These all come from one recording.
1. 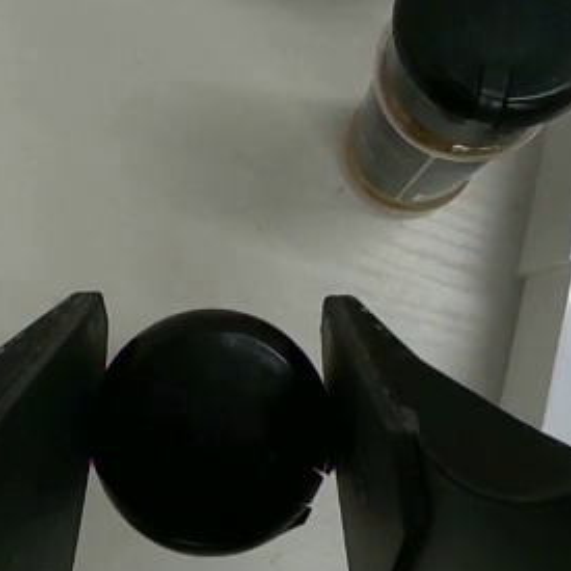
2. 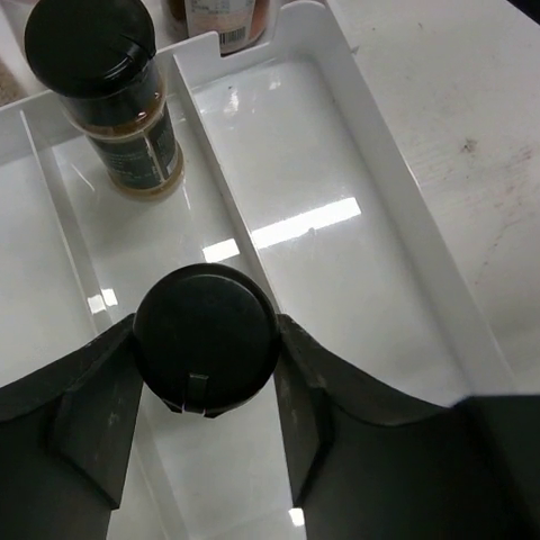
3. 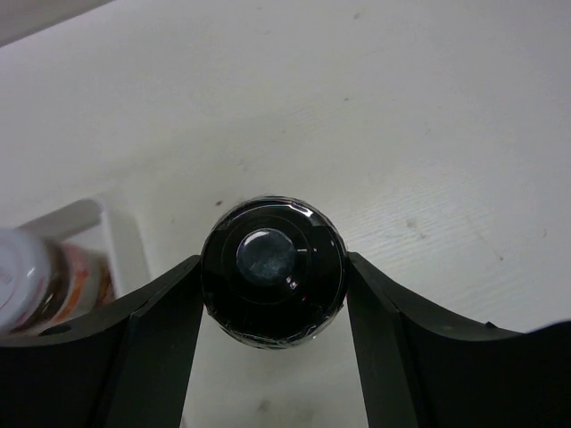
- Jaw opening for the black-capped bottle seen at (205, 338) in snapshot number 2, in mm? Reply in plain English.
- I'd put it at 40 millimetres.
